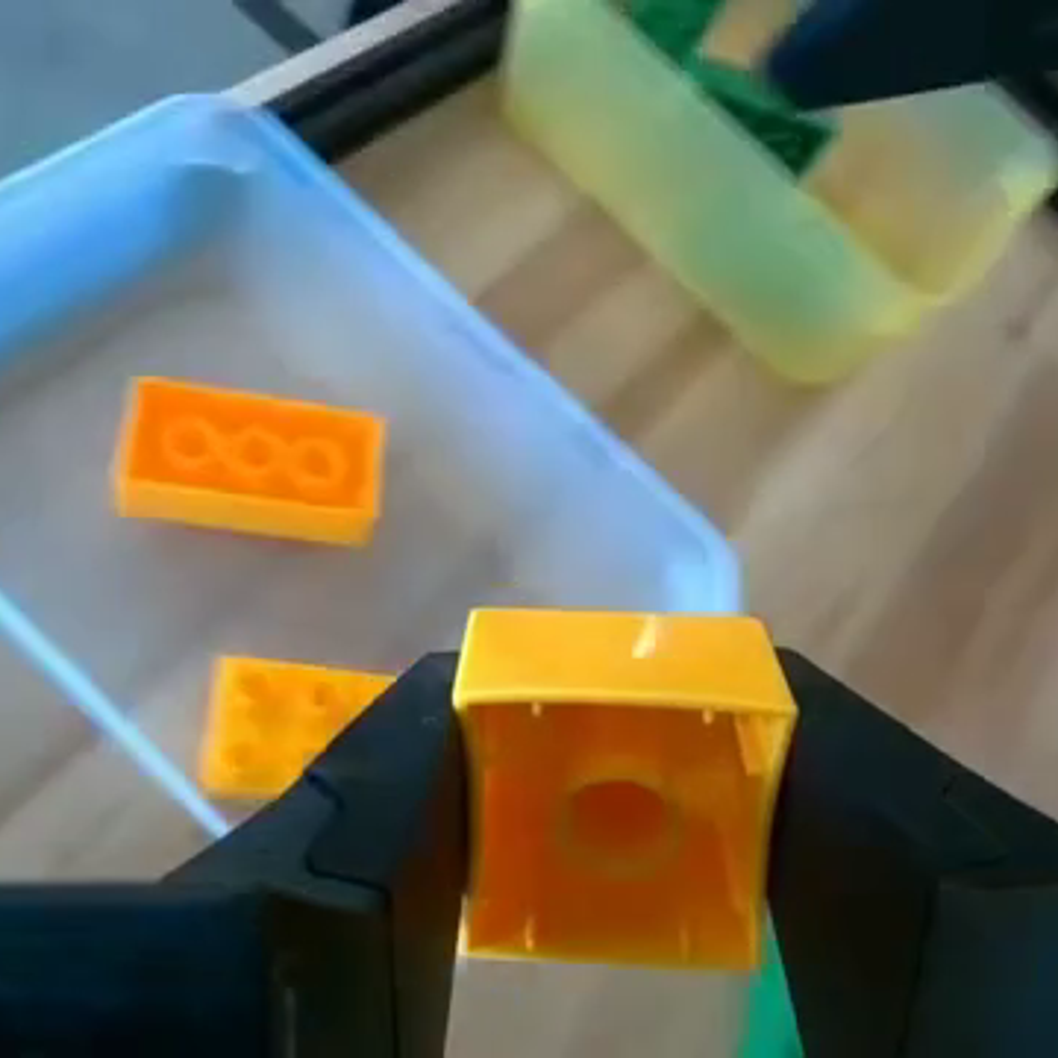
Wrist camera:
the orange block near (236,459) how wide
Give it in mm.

about 36 mm

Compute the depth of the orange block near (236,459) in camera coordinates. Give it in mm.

about 245 mm

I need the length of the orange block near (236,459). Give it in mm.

about 66 mm

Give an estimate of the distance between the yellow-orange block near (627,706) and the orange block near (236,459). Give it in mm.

about 184 mm

